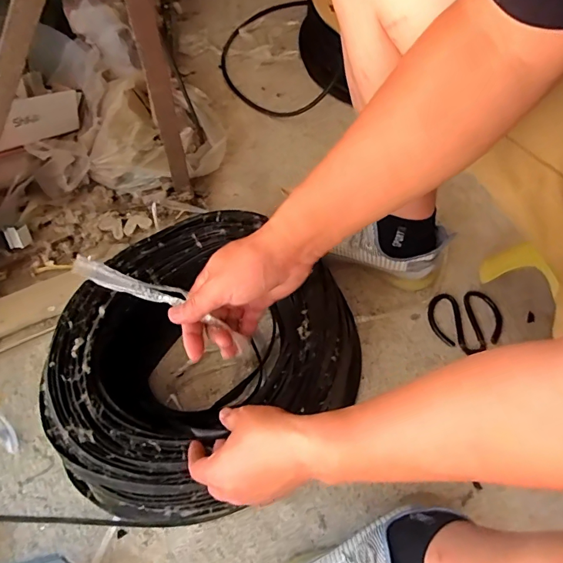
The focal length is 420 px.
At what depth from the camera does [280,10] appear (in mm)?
1060

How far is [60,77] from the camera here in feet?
2.799

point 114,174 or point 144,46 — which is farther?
point 114,174

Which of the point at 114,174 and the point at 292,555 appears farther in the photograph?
the point at 114,174

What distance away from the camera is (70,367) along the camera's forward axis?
518mm

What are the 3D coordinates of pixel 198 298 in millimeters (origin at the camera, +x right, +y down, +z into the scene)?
(-81, 17, 411)

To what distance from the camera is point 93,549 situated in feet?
1.831

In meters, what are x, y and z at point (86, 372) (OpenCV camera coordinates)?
(-0.235, 0.109, 0.510)

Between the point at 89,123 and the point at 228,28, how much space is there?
0.471 metres

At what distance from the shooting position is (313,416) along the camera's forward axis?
1.219 feet

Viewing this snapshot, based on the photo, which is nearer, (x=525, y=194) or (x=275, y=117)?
(x=525, y=194)

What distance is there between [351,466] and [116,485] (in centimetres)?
30.6

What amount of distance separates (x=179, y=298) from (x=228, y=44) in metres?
0.800

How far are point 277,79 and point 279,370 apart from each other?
706mm

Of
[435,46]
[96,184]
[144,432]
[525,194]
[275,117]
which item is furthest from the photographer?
[275,117]

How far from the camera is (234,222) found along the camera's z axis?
2.029 ft

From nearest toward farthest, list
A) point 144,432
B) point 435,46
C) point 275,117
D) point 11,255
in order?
point 435,46
point 144,432
point 11,255
point 275,117

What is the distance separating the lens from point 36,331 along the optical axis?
677mm

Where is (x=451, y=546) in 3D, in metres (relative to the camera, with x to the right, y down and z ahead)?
(0.163, 0.254, 0.407)

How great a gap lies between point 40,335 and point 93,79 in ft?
1.611

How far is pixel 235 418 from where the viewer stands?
16.97 inches

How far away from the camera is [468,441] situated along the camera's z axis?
0.290m

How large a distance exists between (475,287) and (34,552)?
0.776 m
